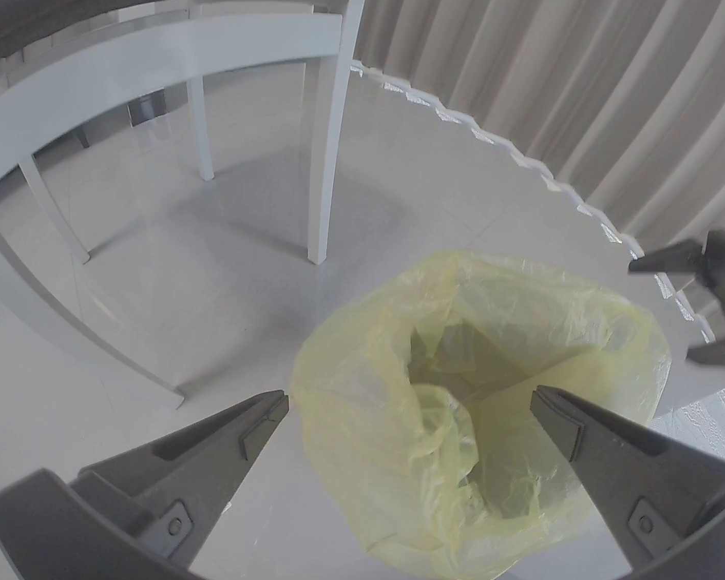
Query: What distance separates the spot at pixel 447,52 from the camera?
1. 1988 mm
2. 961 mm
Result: 2
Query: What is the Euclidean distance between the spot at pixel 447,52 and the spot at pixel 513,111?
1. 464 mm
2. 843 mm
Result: 1
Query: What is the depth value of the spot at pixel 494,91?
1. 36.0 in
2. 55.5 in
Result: 1
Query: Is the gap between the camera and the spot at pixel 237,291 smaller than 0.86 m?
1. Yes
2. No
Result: 1
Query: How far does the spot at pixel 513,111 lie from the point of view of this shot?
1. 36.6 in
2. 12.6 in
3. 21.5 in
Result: 1
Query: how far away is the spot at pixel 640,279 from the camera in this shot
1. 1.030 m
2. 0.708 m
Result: 2
